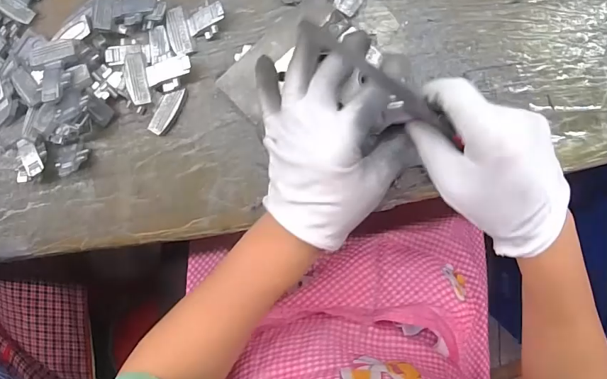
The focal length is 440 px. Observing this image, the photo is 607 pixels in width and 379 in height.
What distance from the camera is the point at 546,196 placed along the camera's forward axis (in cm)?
23.9

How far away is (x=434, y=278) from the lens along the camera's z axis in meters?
0.43

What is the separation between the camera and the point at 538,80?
1.223 feet

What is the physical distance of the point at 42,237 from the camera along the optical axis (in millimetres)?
391

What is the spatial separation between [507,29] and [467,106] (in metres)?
0.20

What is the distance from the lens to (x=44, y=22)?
37.4 centimetres

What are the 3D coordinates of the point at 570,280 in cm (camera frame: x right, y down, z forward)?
(18.6, 6.5, 25.8)

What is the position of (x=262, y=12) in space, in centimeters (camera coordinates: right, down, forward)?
(-3.8, -16.2, 37.5)

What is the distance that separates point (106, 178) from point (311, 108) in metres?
0.22

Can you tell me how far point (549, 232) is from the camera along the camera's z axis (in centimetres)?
24.0

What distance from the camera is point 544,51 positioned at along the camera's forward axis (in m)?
0.37

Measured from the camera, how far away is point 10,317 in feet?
1.77

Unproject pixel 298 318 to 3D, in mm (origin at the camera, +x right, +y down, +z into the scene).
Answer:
(-5, 128, 419)

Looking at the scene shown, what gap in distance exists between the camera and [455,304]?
0.41 meters
